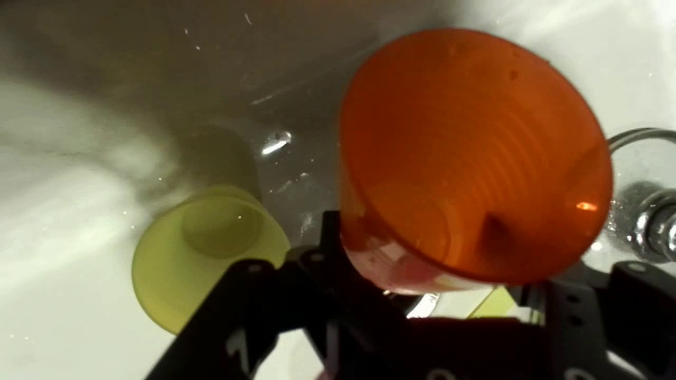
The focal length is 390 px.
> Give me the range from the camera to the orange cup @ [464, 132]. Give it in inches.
5.5 inches
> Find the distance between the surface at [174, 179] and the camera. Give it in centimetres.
25.9 centimetres
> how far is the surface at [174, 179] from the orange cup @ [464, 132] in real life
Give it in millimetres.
196 millimetres
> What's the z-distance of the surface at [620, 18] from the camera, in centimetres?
29.5 centimetres
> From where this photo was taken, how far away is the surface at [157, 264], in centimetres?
20.8 centimetres
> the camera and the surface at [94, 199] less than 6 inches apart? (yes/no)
No
